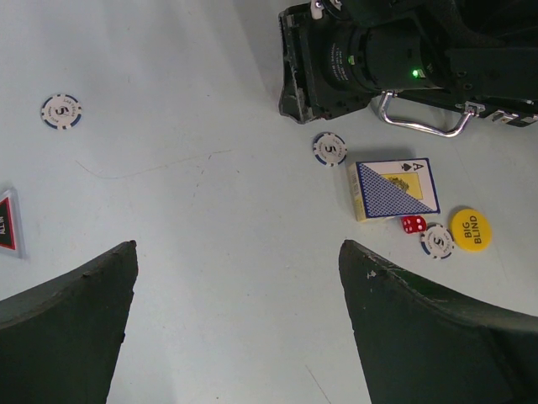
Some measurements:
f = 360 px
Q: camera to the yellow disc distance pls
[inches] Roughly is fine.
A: The yellow disc sits 16in from the camera.
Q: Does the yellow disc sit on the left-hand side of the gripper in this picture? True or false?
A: False.
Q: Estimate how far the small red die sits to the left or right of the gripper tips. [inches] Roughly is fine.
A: The lateral offset of the small red die from the gripper fingertips is 8in to the right.
